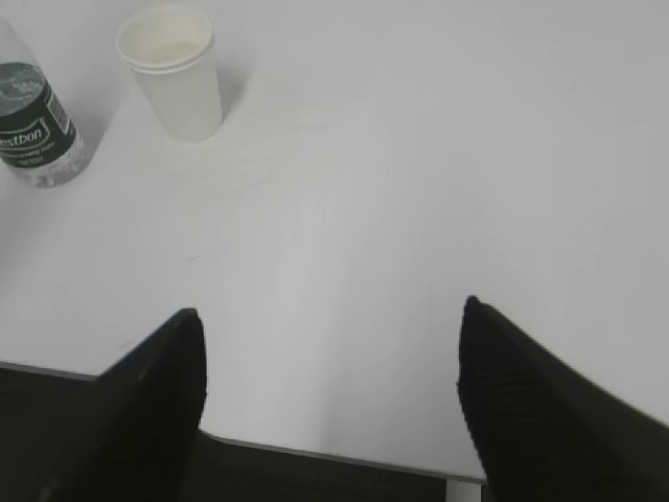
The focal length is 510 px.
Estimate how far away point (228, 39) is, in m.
0.54
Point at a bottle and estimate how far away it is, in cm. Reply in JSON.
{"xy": [33, 126], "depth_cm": 38.2}
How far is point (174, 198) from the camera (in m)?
0.43
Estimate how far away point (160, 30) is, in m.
0.41
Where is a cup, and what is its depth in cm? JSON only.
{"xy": [176, 71], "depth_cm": 39.7}
